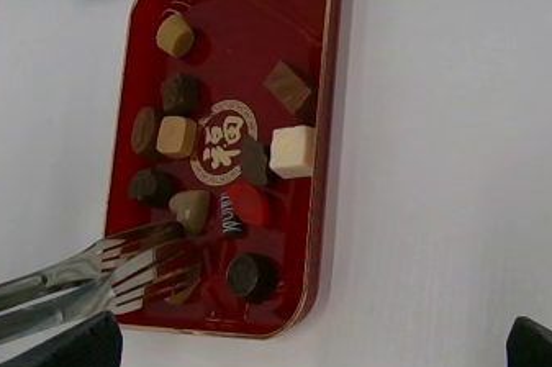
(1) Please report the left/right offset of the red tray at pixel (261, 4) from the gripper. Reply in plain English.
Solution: I need to move sideways to line up with the red tray, and the move is 3.8 cm to the left.
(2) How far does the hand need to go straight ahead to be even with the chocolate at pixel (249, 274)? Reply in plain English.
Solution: The chocolate at pixel (249, 274) lies ahead of the gripper tips, along the gripper axis, by 14.1 cm.
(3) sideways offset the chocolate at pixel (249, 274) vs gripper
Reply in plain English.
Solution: The left-right offset of the chocolate at pixel (249, 274) with respect to the end effector is 3.9 cm to the left.
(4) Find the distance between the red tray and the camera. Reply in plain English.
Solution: From the viewpoint of this photo, the red tray is 40.4 cm away.
